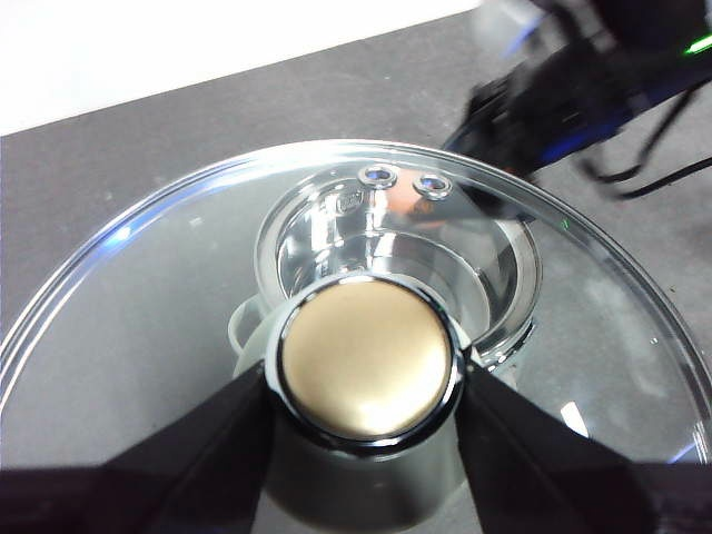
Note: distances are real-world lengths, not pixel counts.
d(pixel (224,501), pixel (669,454))	47.9 centimetres.
d(pixel (13,221), pixel (520,417))	69.9 centimetres.
d(pixel (225,118), pixel (181,453))	73.8 centimetres.
pixel (224,501) camera distance	9.2 centimetres.
farther one between pixel (520,417) and pixel (13,221)	Pixel (13,221).
depth at pixel (682,329)	17.6 centimetres.
